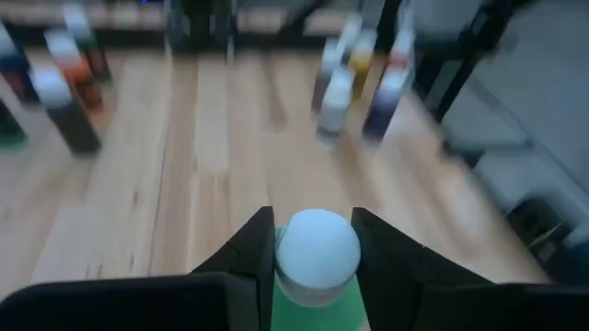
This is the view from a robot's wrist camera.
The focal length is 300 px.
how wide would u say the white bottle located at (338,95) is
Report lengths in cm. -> approx. 3.3 centimetres
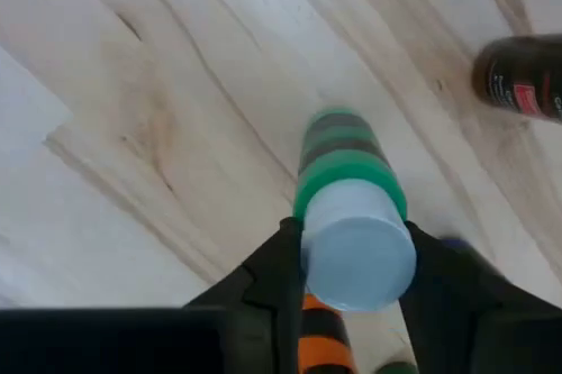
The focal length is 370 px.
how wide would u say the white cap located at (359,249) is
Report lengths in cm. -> approx. 2.5 centimetres
